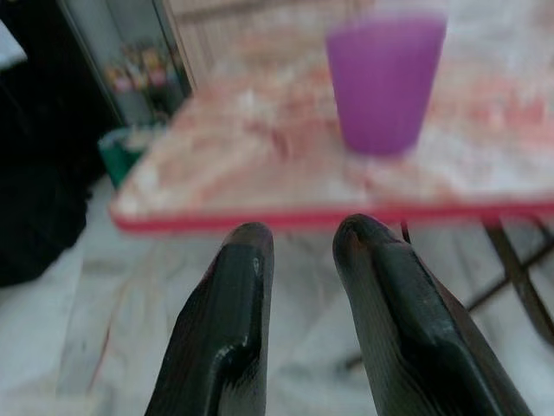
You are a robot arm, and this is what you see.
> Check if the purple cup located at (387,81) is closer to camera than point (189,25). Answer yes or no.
Yes.
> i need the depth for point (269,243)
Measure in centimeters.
Around 9.1 cm.
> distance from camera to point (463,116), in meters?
Around 0.296 m.
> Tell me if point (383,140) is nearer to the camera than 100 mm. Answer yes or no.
No.
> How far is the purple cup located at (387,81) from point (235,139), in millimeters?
Around 162 mm.
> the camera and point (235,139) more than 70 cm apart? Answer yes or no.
No.
